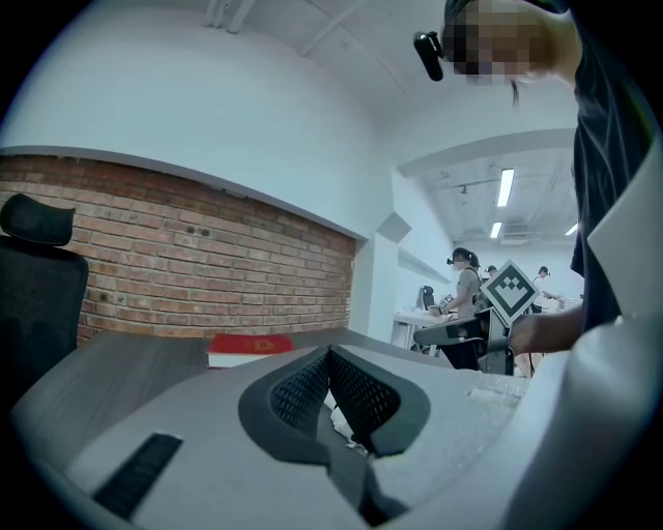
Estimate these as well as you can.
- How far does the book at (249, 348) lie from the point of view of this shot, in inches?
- 17.5in
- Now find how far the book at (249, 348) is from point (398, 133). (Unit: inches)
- 82.1in
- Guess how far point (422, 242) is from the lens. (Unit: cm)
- 225.0cm
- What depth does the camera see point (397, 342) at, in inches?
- 73.2in
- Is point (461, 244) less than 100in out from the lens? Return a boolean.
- False
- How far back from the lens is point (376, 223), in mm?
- 1229mm
